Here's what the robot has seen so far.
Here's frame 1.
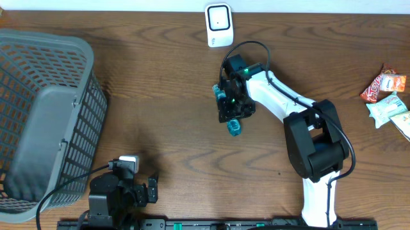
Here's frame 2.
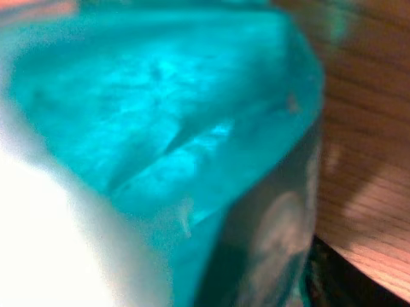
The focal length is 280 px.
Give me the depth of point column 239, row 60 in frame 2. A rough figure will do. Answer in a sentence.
Along the camera's viewing axis, point column 239, row 60 in frame 2 is 3 inches out.
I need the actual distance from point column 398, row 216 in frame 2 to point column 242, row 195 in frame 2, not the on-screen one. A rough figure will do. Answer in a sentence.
As the crow flies, point column 398, row 216 in frame 2 to point column 242, row 195 in frame 2 is 2 inches.
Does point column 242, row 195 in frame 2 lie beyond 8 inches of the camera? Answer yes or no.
no
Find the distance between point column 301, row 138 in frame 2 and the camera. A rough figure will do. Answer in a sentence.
Looking through the camera, point column 301, row 138 in frame 2 is about 3 inches away.
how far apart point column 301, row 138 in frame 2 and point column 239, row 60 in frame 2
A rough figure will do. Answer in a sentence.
In the real scene, point column 301, row 138 in frame 2 and point column 239, row 60 in frame 2 are separated by 1 inch, point to point.
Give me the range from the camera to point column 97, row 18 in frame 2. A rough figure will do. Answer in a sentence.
The camera sees point column 97, row 18 in frame 2 at a depth of 3 inches.
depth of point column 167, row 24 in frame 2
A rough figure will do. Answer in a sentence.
Relative to the camera, point column 167, row 24 in frame 2 sits at a depth of 3 inches.
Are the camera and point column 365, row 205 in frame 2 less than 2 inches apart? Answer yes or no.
no
